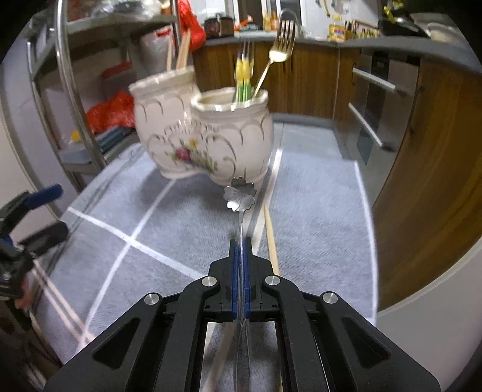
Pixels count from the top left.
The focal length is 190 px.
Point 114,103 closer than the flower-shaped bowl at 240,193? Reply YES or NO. NO
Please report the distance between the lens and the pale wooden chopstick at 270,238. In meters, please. Roughly 0.164 meters
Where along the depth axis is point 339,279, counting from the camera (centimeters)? Roughly 12.9 centimeters
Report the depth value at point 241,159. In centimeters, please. Roughly 18.0 centimeters
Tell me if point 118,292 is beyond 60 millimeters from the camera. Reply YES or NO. YES
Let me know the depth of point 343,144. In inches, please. Roughly 41.7 inches
